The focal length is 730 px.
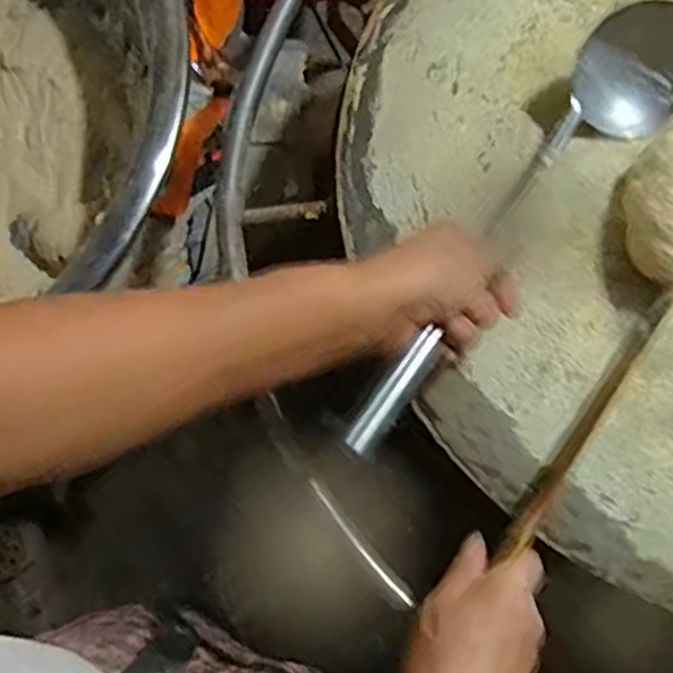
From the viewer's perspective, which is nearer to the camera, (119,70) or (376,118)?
(376,118)

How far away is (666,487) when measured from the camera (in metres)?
0.455

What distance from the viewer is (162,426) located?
0.351 meters

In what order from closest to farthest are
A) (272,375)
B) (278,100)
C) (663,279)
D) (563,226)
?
(272,375) → (663,279) → (563,226) → (278,100)

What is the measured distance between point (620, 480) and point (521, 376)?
0.092 metres

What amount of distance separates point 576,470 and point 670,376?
0.090m

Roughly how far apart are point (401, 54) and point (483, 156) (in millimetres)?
105

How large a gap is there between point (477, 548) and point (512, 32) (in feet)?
1.239

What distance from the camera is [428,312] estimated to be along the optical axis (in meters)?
0.388

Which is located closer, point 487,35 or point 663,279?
point 663,279

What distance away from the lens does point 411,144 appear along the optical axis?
0.532 metres

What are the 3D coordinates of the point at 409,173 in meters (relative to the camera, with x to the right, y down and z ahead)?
(0.053, -0.118, 0.527)

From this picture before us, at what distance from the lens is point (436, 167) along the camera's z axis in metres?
0.524

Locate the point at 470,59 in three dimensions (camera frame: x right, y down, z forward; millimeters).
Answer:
(101, -209, 544)

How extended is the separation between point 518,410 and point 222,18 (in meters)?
0.560

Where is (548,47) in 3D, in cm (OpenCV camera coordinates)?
(16.0, -21.8, 53.8)

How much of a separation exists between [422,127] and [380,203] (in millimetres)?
66

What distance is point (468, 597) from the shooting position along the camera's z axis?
39.7cm

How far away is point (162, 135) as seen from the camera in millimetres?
599

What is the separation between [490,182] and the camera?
1.696 ft

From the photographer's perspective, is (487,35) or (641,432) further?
(487,35)

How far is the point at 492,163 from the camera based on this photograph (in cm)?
52.0

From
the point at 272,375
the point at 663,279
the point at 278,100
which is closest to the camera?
the point at 272,375
